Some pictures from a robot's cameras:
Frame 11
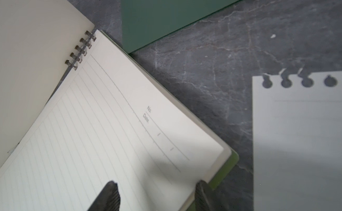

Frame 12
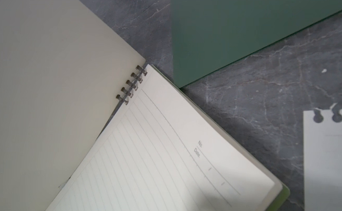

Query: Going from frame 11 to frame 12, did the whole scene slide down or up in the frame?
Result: down
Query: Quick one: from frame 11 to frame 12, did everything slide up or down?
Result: down
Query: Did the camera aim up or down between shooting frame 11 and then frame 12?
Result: up
